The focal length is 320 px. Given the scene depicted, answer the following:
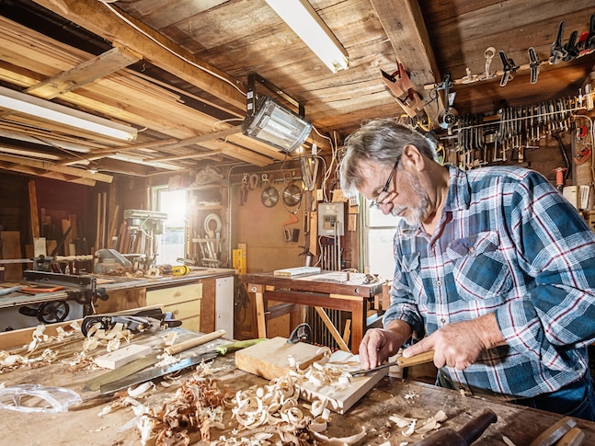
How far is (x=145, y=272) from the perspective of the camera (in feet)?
15.7

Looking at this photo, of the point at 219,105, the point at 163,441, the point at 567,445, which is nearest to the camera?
the point at 567,445

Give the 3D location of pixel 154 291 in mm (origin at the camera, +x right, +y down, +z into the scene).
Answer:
(-1819, 896, 4322)

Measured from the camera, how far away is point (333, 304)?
10.1 feet

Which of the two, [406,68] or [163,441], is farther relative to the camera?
[406,68]

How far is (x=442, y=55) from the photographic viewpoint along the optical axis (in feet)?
8.02

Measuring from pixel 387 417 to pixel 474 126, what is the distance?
134 inches

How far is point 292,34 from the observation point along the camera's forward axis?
231 centimetres

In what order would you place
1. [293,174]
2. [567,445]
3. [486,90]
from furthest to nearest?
[293,174]
[486,90]
[567,445]

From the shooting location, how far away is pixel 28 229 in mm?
6208

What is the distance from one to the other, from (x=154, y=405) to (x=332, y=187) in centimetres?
398

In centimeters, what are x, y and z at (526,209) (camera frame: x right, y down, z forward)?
(84, -5, 107)

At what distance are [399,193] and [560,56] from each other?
1.74m

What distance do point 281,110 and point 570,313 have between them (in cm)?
277

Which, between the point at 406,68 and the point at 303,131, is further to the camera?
the point at 303,131

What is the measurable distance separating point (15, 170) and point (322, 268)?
552 cm

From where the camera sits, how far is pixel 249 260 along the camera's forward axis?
5.66 meters

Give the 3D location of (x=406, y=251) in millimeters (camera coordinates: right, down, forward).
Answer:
(565, 146, 1574)

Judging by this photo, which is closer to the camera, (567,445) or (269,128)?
(567,445)

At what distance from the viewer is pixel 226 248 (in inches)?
228

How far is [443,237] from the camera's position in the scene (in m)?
1.34

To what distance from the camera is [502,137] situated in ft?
10.5

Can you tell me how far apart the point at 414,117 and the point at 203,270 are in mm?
4022
